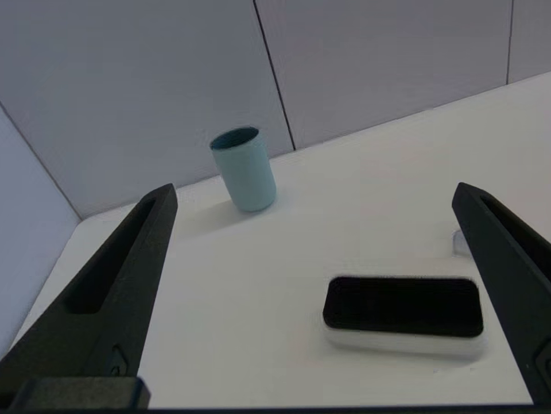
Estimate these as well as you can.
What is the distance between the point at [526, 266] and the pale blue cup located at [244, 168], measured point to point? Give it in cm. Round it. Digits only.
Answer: 43
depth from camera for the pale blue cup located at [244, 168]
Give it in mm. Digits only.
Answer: 498
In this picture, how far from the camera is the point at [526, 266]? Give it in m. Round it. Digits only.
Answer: 0.08
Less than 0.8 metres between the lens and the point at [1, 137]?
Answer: yes
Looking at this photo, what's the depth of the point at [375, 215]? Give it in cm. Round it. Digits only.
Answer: 46
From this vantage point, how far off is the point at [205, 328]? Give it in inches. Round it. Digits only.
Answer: 15
